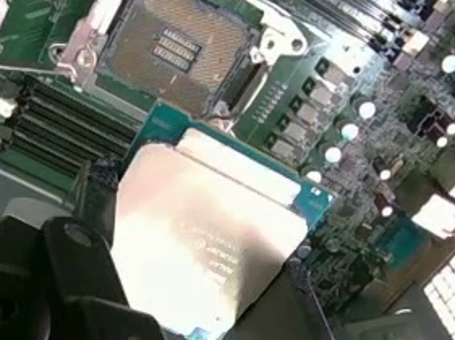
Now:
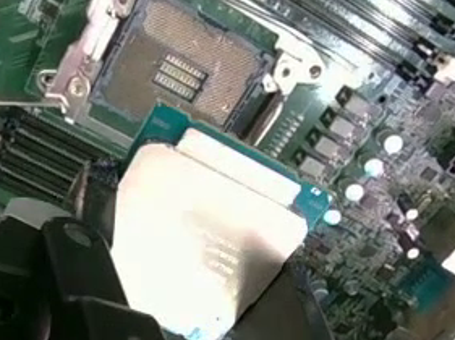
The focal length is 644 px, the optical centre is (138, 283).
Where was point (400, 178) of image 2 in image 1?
[375, 143]
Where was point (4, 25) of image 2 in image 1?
[21, 2]
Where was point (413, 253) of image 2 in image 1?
[387, 211]
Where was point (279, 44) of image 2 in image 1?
[264, 20]
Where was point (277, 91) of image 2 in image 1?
[263, 62]
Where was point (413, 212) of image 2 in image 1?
[386, 173]
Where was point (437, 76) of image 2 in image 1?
[405, 48]
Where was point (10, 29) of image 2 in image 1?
[26, 7]
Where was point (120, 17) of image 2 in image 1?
out of view
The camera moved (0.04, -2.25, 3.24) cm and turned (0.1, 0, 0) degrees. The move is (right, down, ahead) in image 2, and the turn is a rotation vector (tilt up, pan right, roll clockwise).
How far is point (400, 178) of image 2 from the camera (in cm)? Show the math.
Match in image 1: (375, 143)
Lens distortion: small
Corrected for the turn = (375, 143) rotated by (-0.1, 0, 0) degrees = (375, 144)
Disparity in y = 144 − 178 = -34 px
Pixels from centre = 144 − 283 = -139 px
Depth = (focal length × move down − pixels from centre × move ahead) ÷ disparity = (644 × (-2.25) − (-139) × 3.24) ÷ (-34) = (-1449 − (-450.36)) ÷ (-34) = -998.64 ÷ (-34) = 29.4 cm
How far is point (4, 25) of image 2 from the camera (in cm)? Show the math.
Match in image 1: (21, 2)
Lens distortion: small
Corrected for the turn = (21, 2) rotated by (-0.1, 0, 0) degrees = (21, 3)
Disparity in y = 3 − 25 = -22 px
Pixels from centre = 3 − 283 = -280 px
Depth = (focal length × move down − pixels from centre × move ahead) ÷ disparity = (644 × (-2.25) − (-280) × 3.24) ÷ (-22) = (-1449 − (-907.2)) ÷ (-22) = -541.8 ÷ (-22) = 24.6 cm
